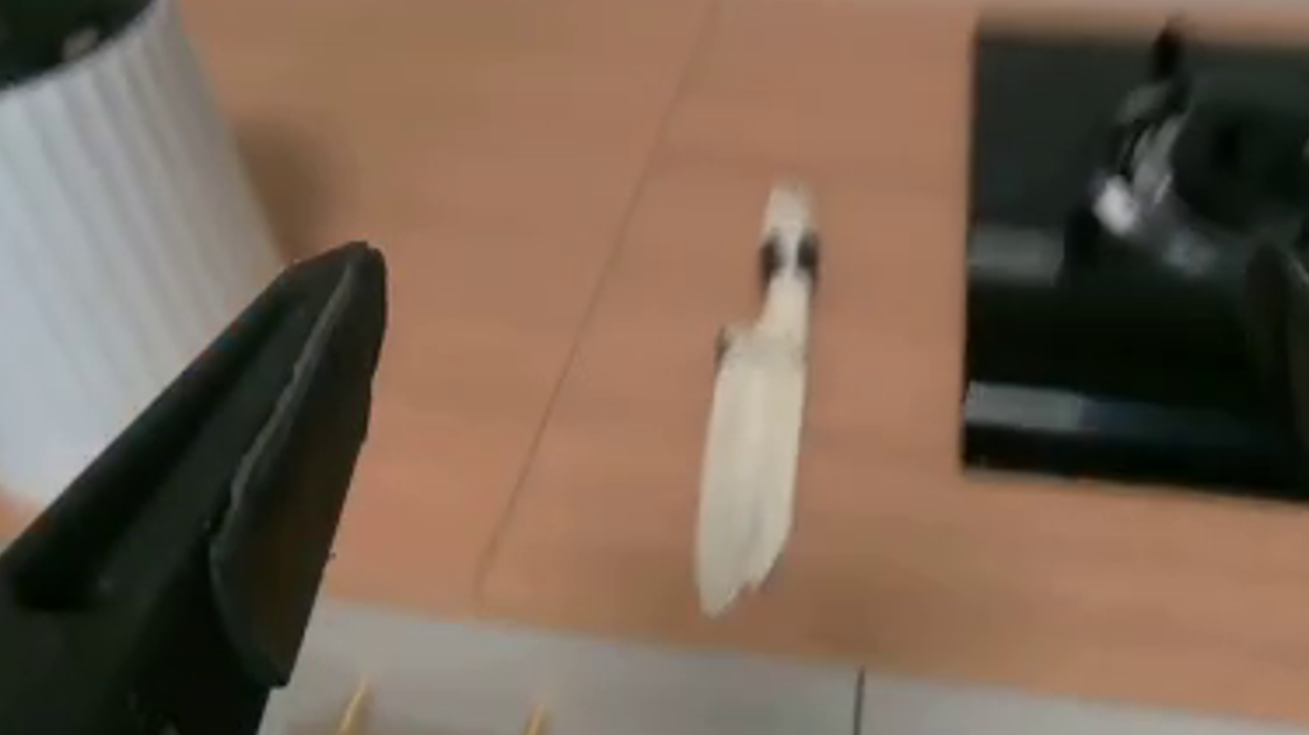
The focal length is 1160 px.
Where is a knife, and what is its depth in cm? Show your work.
Pixel: (750, 404)
Opposite edges: (711, 395), (801, 404)
Span in pixels = sqrt((801 - 711)**2 + (404 - 395)**2) = 90 px
Real span ~ 4.2 cm
Depth = focal length * real span / span in pixels = 1160 * 4.2 / 90 = 54.1 cm
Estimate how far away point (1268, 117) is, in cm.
66.8
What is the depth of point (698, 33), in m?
0.772
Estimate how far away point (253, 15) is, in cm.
79.8
